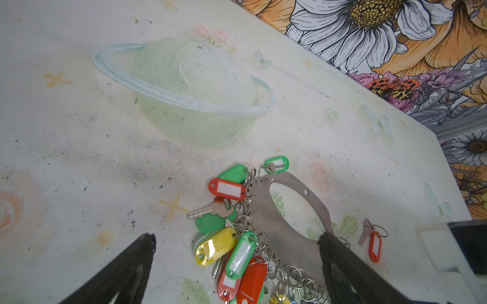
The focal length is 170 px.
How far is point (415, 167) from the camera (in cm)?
45.5
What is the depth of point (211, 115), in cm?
25.5
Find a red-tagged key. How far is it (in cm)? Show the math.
Position in the image: (227, 189)
Edges: (209, 184), (246, 194)
Apparent size = sqrt((246 - 209)^2 + (194 - 184)^2) = 38 px
Actual size ≈ 4.9 cm
Distance from the camera = focal length * actual size / apparent size = 170 * 4.9 / 38 = 21.9 cm
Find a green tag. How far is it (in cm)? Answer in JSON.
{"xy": [236, 175], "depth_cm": 22.9}
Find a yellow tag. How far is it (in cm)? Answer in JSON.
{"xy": [212, 249], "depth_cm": 18.1}
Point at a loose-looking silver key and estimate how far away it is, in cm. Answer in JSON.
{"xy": [217, 208], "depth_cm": 20.5}
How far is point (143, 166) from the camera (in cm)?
19.3
